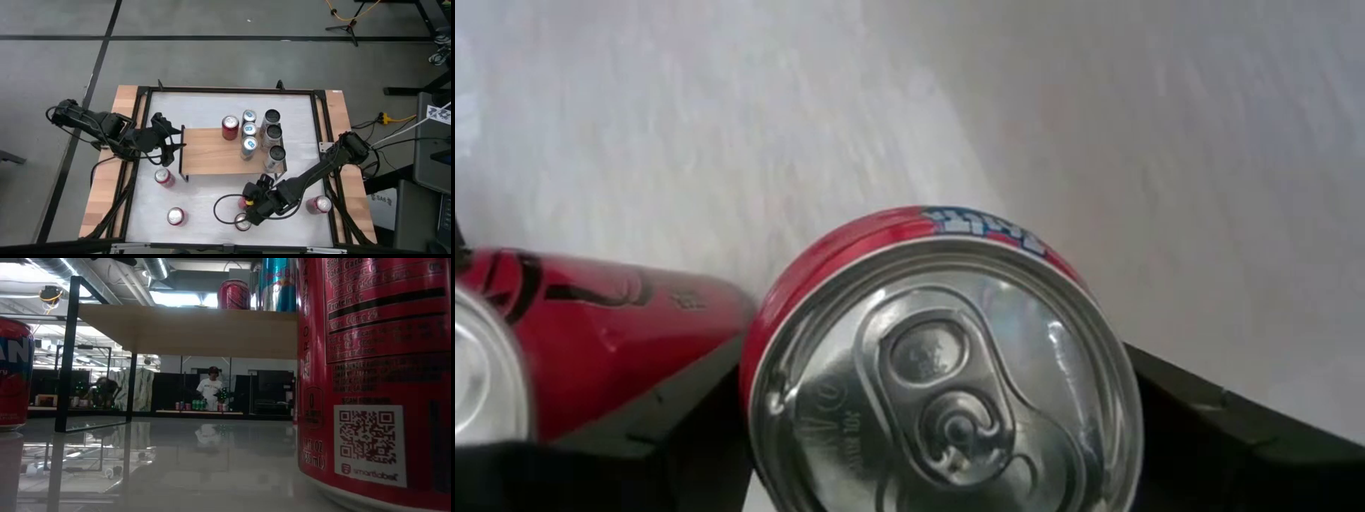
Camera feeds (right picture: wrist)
What is the distance between the camera and the upright red can at pixel (948, 399)? Use m.
0.070
